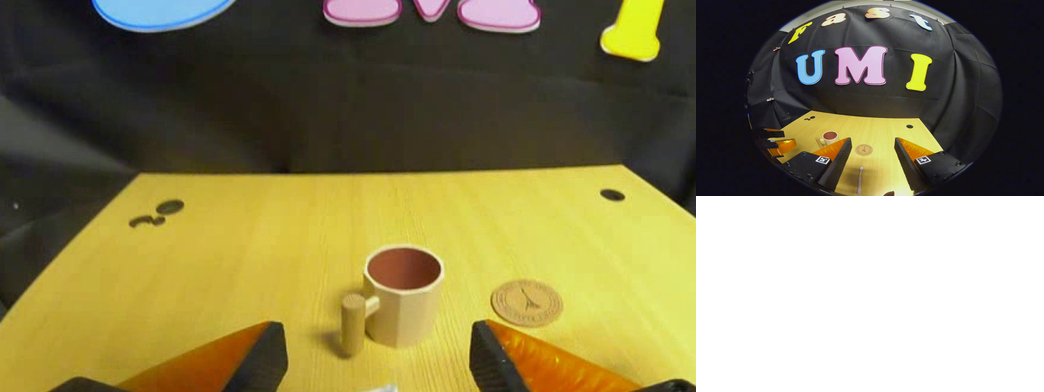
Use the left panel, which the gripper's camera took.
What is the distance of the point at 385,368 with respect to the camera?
347 mm

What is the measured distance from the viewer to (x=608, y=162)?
2.302ft

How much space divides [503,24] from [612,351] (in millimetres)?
552

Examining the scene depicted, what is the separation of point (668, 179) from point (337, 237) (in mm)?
847

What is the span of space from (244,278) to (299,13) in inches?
17.00

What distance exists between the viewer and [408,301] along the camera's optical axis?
1.101 ft

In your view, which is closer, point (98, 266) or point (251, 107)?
point (98, 266)

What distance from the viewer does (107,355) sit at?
0.333m

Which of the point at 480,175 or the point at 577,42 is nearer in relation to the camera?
the point at 577,42

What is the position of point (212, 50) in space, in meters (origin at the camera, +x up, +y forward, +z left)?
(0.253, 0.533, 0.220)

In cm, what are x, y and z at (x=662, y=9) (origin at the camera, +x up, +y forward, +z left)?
(39.3, 45.6, -60.1)

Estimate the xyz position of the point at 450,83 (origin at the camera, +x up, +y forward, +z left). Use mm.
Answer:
(210, 588, -170)

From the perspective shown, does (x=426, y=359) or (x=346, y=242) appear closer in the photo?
(x=426, y=359)

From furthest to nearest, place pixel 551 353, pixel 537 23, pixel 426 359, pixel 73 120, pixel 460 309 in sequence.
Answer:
1. pixel 73 120
2. pixel 537 23
3. pixel 460 309
4. pixel 426 359
5. pixel 551 353

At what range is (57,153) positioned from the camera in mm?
609

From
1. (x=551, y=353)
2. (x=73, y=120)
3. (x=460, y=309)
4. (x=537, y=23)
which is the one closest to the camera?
(x=551, y=353)

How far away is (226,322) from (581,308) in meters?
0.419

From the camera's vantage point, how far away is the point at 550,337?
1.163 ft

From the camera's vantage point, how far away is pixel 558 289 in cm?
41.8

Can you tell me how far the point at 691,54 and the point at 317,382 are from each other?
947 mm

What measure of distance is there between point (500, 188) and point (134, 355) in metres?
0.648

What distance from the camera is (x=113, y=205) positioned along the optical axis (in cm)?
62.0

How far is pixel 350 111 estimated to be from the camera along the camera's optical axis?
62.7 cm
